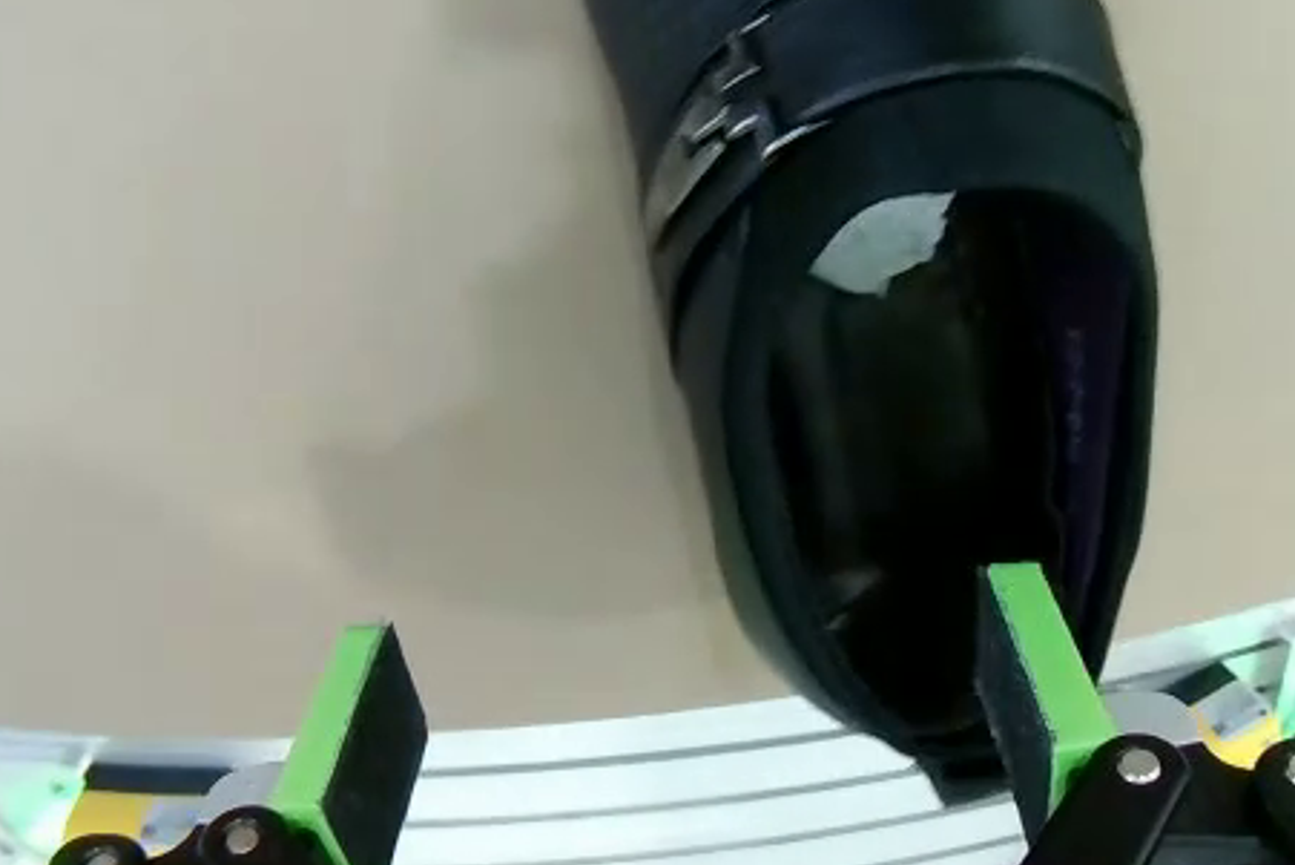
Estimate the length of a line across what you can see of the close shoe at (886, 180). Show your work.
True span ≈ 7.8 cm
Edge pixels: (649, 238), (1132, 122)
Apparent span = √((1132 - 649)² + (238 - 122)²) = 497 px
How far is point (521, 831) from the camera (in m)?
0.434
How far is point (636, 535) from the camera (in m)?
0.248
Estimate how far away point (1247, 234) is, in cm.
24.9
